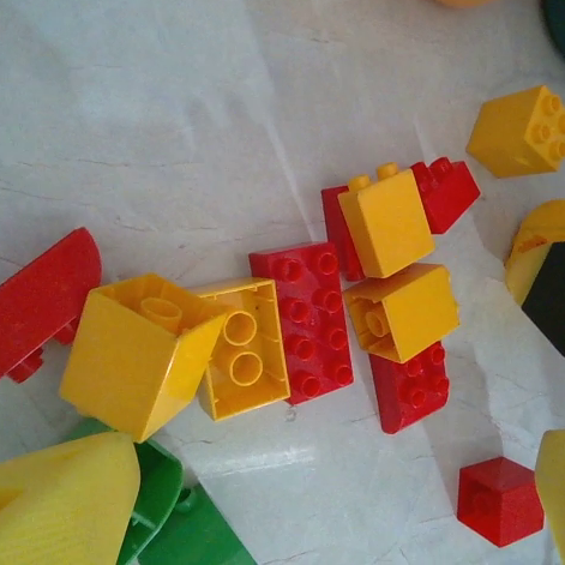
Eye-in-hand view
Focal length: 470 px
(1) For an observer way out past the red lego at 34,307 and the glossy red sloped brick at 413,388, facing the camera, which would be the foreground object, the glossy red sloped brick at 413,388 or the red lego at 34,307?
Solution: The glossy red sloped brick.
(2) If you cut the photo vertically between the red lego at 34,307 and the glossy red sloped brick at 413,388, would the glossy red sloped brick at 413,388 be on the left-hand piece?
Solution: No.
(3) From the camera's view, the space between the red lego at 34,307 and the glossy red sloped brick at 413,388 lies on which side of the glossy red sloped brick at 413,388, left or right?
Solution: Left.
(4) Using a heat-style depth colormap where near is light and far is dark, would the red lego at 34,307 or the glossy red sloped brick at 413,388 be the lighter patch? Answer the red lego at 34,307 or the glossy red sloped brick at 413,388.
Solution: The red lego.
